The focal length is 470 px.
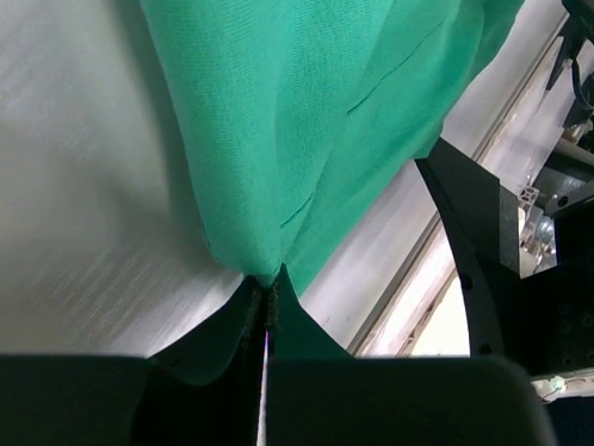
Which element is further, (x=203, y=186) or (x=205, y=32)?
(x=203, y=186)

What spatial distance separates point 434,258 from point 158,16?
38.3 cm

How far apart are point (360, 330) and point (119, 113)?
292mm

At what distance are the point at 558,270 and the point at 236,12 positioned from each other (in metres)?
0.187

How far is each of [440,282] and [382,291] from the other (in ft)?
0.798

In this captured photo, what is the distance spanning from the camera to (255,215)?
125 mm

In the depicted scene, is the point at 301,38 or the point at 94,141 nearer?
the point at 94,141

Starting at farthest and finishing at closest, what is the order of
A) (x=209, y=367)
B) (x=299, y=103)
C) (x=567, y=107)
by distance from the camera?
(x=567, y=107) > (x=299, y=103) > (x=209, y=367)

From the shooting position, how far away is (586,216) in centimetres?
22.9

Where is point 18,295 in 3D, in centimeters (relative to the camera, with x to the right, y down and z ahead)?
(-5.7, 1.5, 9.4)

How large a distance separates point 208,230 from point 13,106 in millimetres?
59

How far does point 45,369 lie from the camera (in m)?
0.033

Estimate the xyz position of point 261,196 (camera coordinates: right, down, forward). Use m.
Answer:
(-0.009, -0.007, 0.124)

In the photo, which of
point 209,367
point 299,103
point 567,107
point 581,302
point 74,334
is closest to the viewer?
point 209,367

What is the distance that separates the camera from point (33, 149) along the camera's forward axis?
3.24 inches

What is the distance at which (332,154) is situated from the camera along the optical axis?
17.0 centimetres

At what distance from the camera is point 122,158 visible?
99 millimetres

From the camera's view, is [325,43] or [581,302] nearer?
[325,43]

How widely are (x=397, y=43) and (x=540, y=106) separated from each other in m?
0.453

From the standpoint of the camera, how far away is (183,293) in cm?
14.2

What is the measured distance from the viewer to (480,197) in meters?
0.237

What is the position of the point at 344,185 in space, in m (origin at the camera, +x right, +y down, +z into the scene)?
(0.019, -0.015, 0.189)

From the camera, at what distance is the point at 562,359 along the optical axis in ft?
0.627
